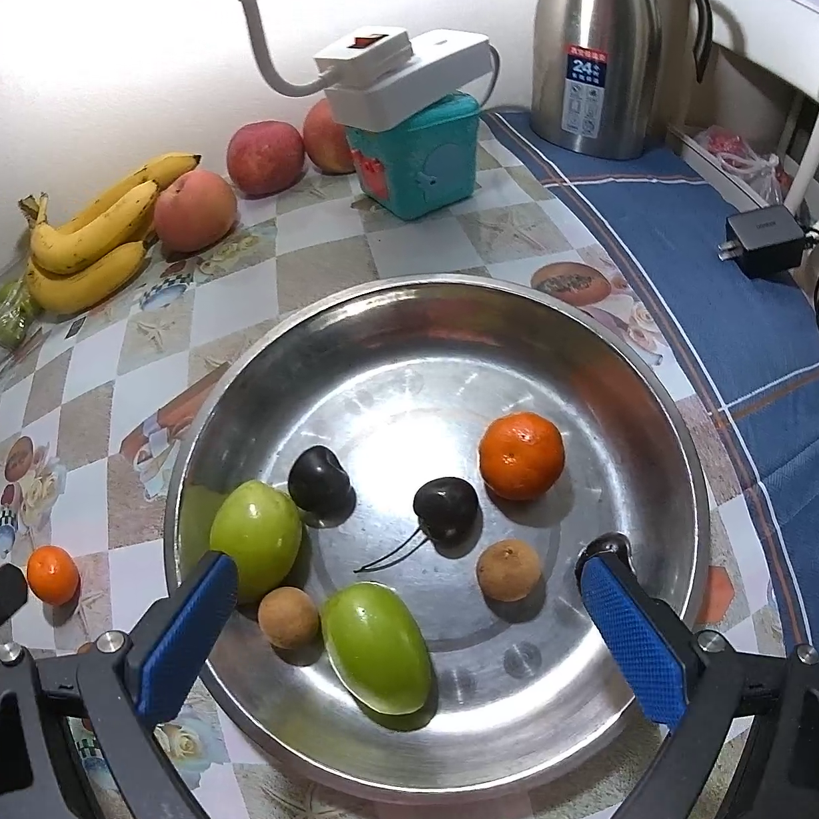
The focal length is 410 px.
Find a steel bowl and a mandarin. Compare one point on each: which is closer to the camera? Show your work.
Steel bowl: pixel (441, 287), depth ≈ 19.4 cm
Mandarin: pixel (520, 453), depth ≈ 15.4 cm
Comparison: 15.4 < 19.4
Closer to the camera: mandarin
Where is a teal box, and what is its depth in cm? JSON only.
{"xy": [419, 157], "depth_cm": 21.6}
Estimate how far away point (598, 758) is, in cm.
12.3
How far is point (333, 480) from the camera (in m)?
0.17
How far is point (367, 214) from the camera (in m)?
0.28
